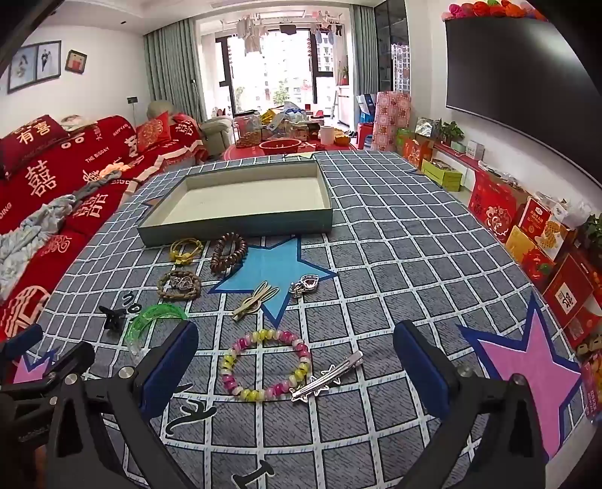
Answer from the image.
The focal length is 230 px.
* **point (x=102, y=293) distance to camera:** 24.0 centimeters.
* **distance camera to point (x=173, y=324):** 20.5 centimeters.
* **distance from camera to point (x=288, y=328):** 19.9 centimeters.
